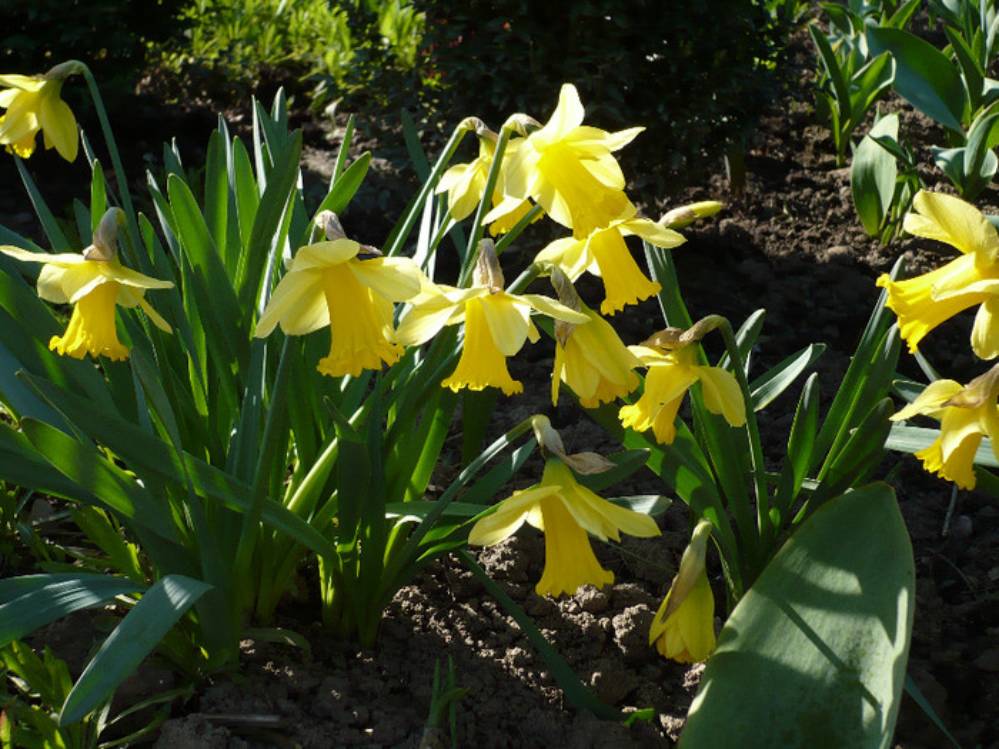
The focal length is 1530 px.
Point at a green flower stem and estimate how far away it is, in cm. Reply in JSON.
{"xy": [751, 432], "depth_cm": 70.1}
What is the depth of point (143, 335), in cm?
70.0
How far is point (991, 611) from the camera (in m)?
0.771
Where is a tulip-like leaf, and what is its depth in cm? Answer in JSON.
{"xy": [818, 638], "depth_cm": 60.4}
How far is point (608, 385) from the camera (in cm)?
59.3
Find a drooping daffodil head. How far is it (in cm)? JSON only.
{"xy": [481, 324], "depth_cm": 57.6}
